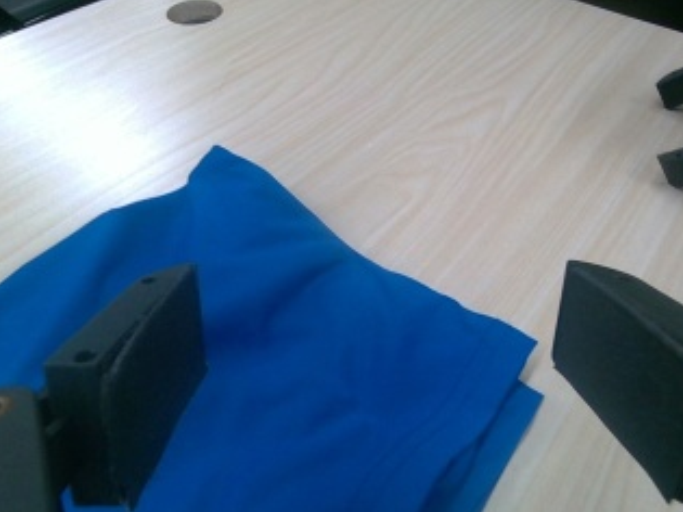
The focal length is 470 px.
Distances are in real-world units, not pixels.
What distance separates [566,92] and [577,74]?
29mm

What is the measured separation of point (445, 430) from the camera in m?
0.18

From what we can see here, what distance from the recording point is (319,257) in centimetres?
22.6

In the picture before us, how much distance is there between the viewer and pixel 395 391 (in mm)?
194

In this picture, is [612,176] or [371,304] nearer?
[371,304]

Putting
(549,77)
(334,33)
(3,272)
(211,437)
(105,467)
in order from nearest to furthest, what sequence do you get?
(105,467), (211,437), (3,272), (549,77), (334,33)

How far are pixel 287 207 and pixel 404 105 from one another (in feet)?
0.47

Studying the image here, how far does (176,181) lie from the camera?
0.924ft

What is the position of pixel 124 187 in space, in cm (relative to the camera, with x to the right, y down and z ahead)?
(-12.9, -4.1, 27.7)

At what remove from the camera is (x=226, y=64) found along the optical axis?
1.194 feet

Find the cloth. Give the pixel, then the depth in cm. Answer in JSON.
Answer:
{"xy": [308, 356], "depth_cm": 20.0}

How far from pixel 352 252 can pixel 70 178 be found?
0.18m

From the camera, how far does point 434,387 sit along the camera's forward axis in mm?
194

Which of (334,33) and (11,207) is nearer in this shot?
(11,207)

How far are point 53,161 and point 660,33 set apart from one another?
1.591 feet

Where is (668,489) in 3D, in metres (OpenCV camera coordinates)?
(0.048, 0.034, 0.069)

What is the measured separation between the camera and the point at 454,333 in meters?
0.20

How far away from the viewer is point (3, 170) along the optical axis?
0.28m
